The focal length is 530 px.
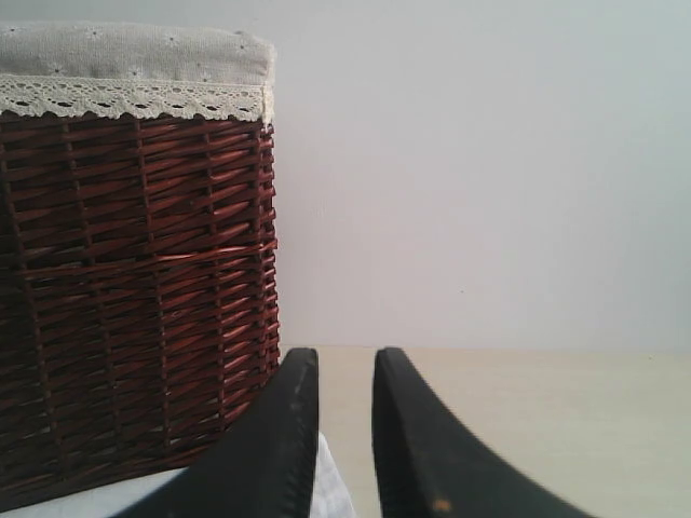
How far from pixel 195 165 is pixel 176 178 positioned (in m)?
0.014

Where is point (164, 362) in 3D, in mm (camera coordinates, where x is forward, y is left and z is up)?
(366, 122, -87)

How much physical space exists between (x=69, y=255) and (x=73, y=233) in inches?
0.55

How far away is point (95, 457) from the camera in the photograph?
36.8cm

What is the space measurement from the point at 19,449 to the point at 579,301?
564 mm

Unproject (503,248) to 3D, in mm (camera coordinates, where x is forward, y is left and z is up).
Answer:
(610, -183, -15)

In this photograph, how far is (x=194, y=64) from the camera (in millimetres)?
321

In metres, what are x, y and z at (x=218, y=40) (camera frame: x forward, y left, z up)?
(0.324, 0.075, 0.118)

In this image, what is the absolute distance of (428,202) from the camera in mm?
595

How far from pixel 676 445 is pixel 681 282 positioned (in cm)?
21.0

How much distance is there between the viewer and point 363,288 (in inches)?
25.01

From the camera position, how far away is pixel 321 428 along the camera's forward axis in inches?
19.80

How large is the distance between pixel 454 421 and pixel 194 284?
0.297 meters

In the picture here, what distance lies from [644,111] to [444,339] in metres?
0.330

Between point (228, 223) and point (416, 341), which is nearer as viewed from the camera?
point (228, 223)

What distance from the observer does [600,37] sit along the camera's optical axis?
0.529 meters

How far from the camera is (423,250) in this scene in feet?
2.019

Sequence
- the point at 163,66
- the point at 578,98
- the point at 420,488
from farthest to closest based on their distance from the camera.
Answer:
the point at 578,98 > the point at 163,66 > the point at 420,488

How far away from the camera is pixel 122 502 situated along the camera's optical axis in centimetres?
36.6

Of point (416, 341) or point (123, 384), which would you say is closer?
point (123, 384)

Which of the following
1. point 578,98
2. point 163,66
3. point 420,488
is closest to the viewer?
point 420,488

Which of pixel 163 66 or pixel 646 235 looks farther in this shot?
pixel 646 235

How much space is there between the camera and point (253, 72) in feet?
1.111
